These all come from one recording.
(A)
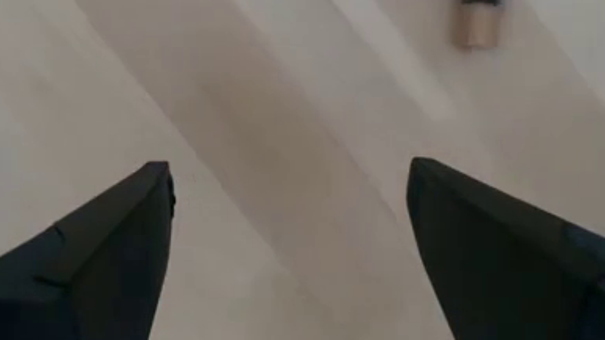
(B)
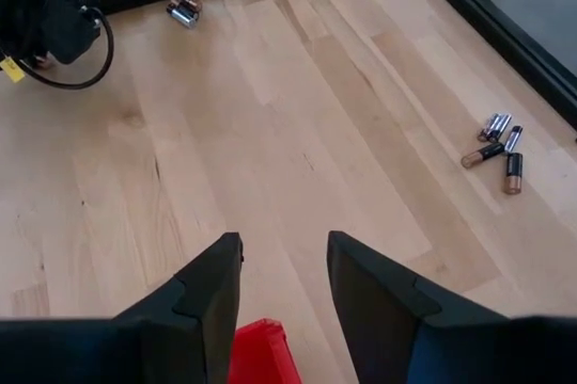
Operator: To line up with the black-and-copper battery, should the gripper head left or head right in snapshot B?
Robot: right
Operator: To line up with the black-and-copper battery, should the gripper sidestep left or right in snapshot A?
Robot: right
